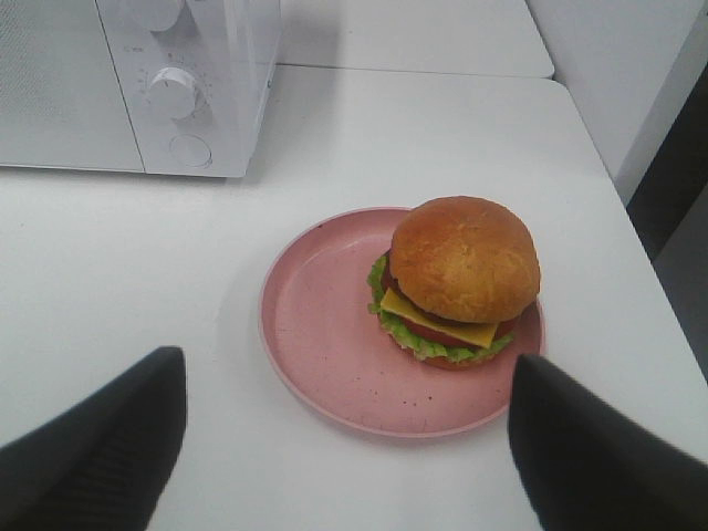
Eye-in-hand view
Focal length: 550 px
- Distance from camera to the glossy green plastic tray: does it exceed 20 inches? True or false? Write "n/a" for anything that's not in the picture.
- n/a
- Give the pixel coordinates of the burger. Write "n/a" for anything that's not in the picture.
- column 464, row 282
- Check whether the distance from the camera to the pink plate located at column 322, row 333 exceeds 30 inches. True or false? Write "n/a" for anything that's not in the picture.
- False
